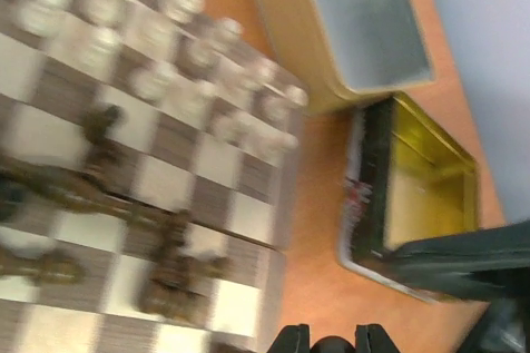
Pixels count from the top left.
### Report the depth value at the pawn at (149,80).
24.2 cm

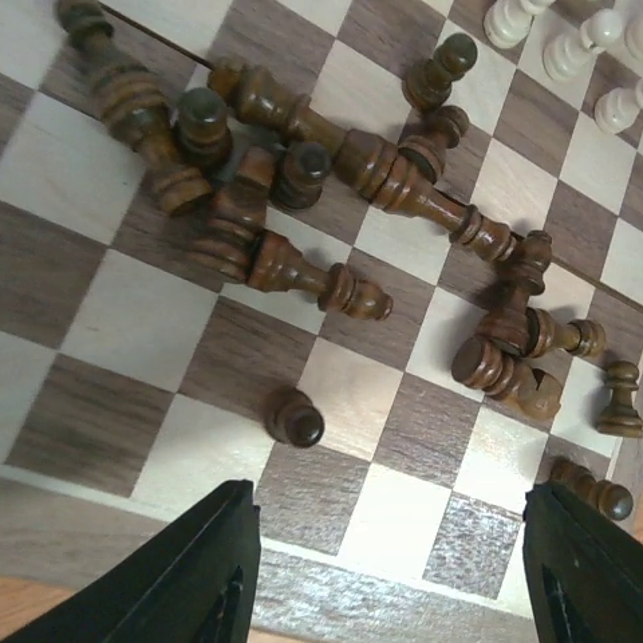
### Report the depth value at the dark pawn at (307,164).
13.1 cm

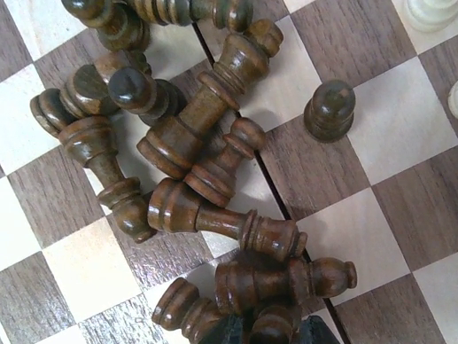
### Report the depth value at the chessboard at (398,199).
11.0 cm

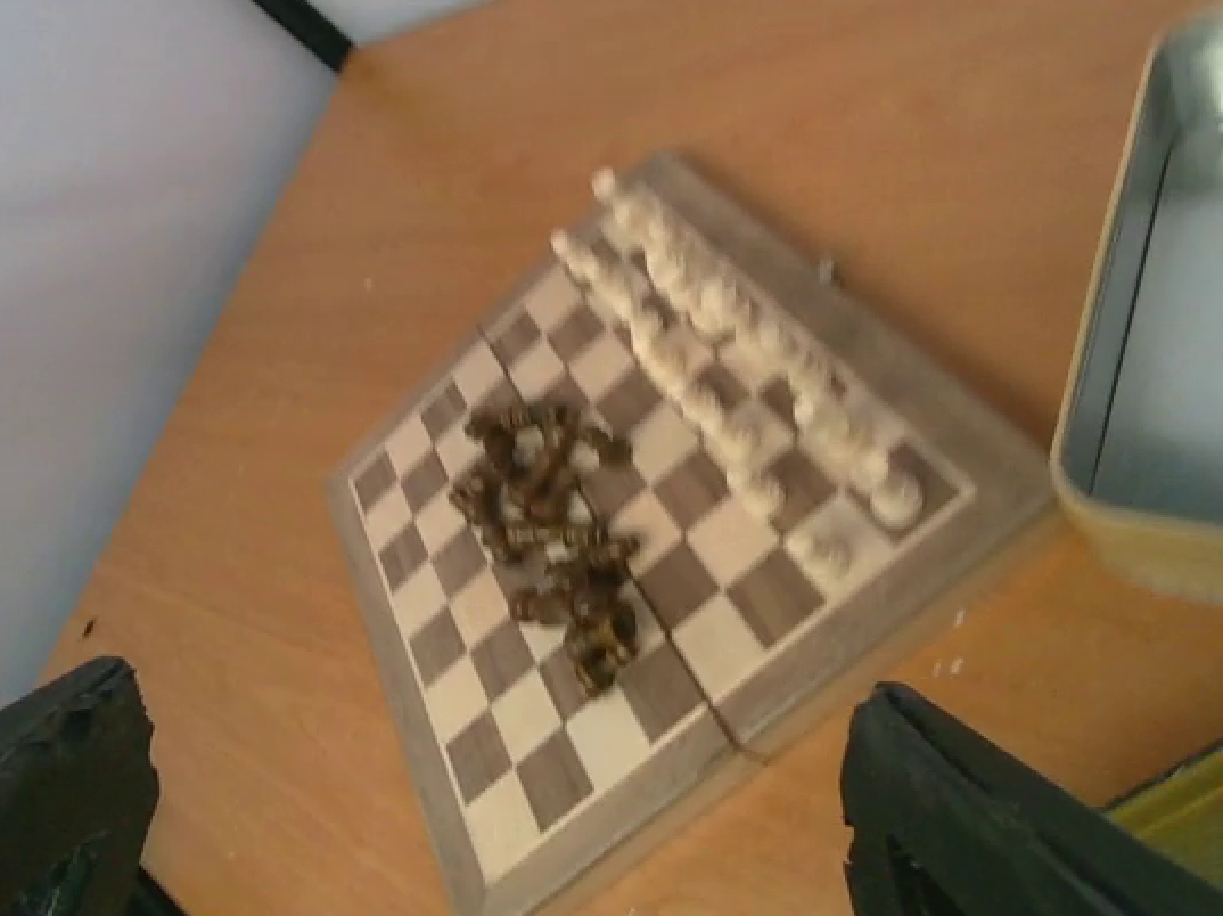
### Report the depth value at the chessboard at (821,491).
33.9 cm

